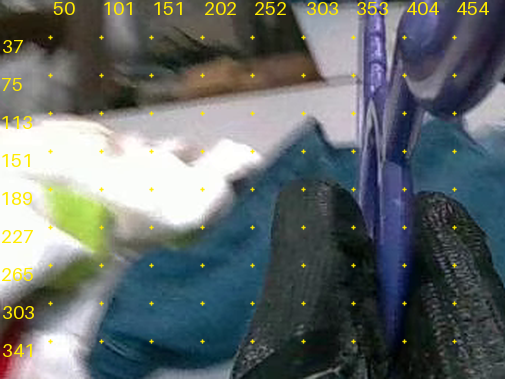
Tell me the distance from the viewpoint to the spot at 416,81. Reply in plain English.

Maybe 0.058 metres.

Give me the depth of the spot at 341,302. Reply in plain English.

About 0.063 metres.

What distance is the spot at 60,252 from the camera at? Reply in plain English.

Somewhere near 0.346 metres.

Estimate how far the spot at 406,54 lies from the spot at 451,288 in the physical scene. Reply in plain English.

The distance is about 0.027 metres.

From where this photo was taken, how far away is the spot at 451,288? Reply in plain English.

0.065 metres.

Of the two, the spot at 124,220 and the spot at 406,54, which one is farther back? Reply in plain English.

Looks like the spot at 124,220.

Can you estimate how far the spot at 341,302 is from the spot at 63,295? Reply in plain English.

Estimated: 0.329 metres.

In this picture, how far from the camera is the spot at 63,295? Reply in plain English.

Somewhere near 0.366 metres.

